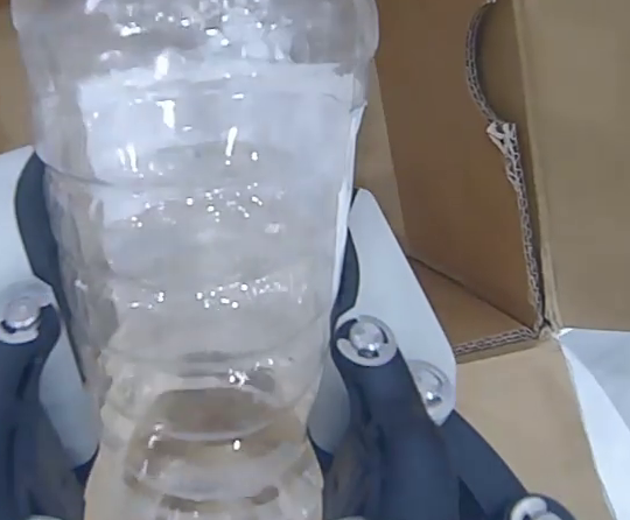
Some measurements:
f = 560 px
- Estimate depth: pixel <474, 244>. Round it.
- ~0.33 m
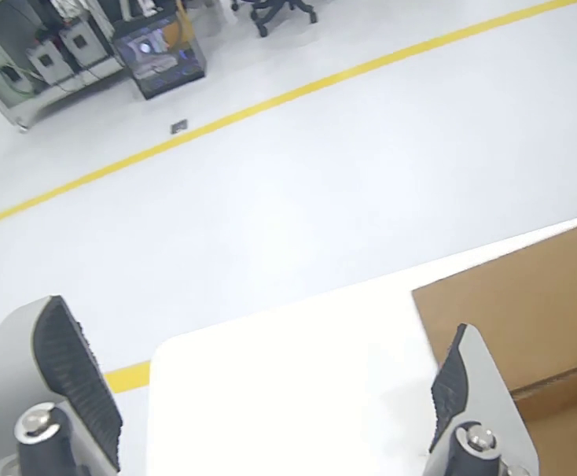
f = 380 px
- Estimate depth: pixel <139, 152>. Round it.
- ~2.36 m
